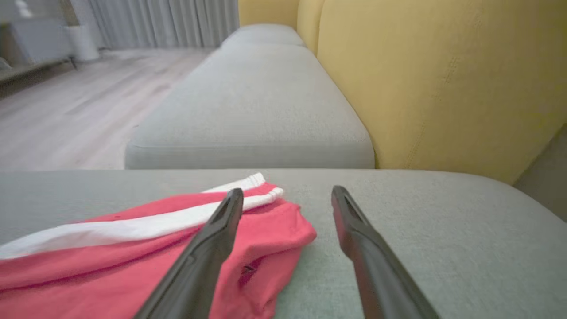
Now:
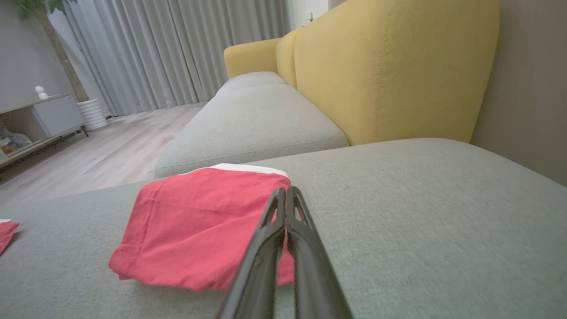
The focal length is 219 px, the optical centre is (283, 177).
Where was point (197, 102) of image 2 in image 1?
[202, 46]
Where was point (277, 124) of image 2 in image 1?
[290, 112]
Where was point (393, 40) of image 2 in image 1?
[481, 35]
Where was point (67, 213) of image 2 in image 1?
out of view
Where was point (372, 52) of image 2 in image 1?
[444, 44]
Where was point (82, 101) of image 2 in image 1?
[71, 26]
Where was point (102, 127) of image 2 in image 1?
[93, 60]
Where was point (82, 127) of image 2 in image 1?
[70, 57]
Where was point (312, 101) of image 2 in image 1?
[334, 78]
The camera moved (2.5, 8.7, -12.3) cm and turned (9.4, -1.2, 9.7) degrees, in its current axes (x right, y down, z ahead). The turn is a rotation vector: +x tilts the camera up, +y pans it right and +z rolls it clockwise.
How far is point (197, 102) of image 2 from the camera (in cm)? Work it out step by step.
In image 1: (202, 46)
Lens distortion: small
With the camera's turn undone = (202, 46) rotated by (-9.4, 1.2, -9.7) degrees = (197, 105)
Parallax in y = 105 - 102 = 3 px, too small to triangulate
Depth by eye: about 341.2 cm
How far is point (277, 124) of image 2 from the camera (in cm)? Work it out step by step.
In image 1: (290, 112)
Lens distortion: small
With the camera's turn undone = (290, 112) rotated by (-9.4, 1.2, -9.7) degrees = (287, 149)
Parallax in y = 149 - 124 = 25 px
Pixels from centre = 149 - 177 = -28 px
Depth = (focal length * move down - pixels from centre * move ahead) / parallax = (219 * 8.7 - (-28) * (-12.3)) / 25 = (1905.3 - 344.4) / 25 = 1560.9 / 25 = 62.4 cm
